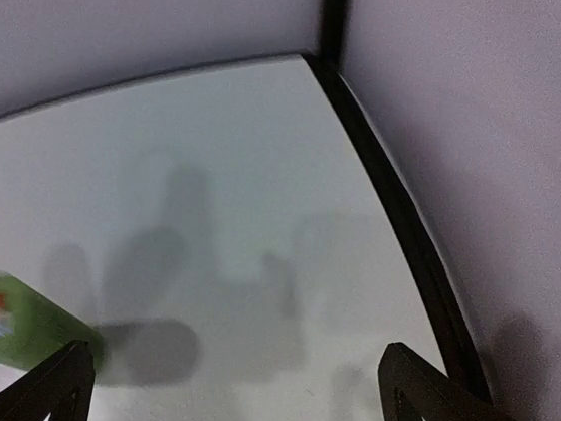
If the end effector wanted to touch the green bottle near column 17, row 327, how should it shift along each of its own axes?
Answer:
11.2 centimetres left, 3.5 centimetres down, 3.5 centimetres forward
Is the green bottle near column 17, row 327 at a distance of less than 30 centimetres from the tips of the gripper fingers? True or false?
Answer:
true
